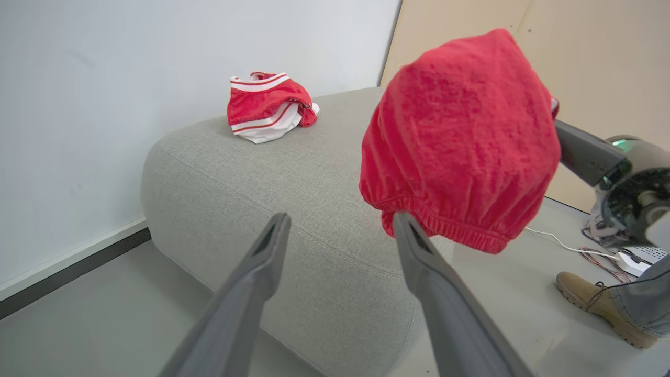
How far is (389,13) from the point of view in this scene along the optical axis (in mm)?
1333

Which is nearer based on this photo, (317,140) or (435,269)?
(435,269)

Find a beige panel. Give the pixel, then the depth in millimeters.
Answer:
[602, 63], 1088 millimeters

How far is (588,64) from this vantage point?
1113mm

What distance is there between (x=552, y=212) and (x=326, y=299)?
1515 millimetres

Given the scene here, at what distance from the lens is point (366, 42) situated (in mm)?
1264

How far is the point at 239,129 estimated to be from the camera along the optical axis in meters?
0.443

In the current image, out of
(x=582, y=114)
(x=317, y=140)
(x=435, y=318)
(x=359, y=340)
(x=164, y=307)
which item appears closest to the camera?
(x=435, y=318)

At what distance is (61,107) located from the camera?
41.3 centimetres

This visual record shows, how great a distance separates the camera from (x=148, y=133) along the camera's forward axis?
56.3cm

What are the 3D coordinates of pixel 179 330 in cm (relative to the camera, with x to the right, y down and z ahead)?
(-31.5, 26.7, 50.7)

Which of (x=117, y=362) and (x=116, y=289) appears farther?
(x=116, y=289)

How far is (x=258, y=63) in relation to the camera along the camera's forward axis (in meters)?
0.742

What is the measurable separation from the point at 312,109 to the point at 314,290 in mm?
369

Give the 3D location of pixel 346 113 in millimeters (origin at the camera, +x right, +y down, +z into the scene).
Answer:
(29, -215, 635)

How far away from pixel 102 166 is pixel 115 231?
6.53 inches

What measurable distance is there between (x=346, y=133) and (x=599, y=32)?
139.7 centimetres

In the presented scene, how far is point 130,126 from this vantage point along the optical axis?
523mm
